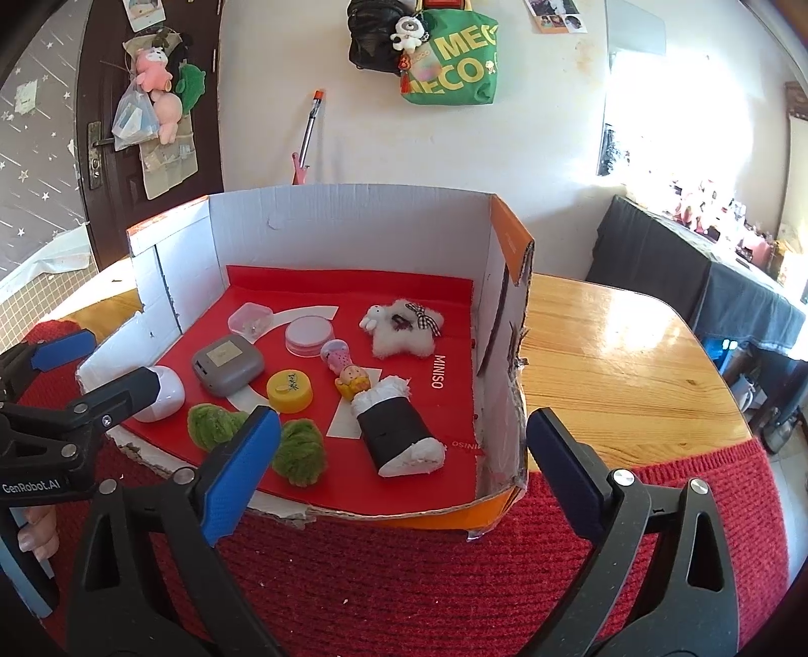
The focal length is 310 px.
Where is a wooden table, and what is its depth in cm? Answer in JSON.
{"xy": [616, 364], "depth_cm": 22.3}
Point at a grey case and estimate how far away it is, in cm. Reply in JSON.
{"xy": [229, 364], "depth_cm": 19.2}
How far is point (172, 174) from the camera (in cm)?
81.1
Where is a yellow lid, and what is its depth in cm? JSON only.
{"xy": [289, 390], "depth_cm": 18.2}
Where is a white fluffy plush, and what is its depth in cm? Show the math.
Location: (404, 329)
Edge pixels: (363, 329), (442, 327)
Apparent size = sqrt((442 - 363)**2 + (329 - 327)**2) = 79 px
Physical size ~ 6.0 cm
Distance = focal length * physical size / apparent size = 310 * 6.0 / 79 = 23.5 cm
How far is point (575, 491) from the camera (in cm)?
7.0
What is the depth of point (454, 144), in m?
0.968
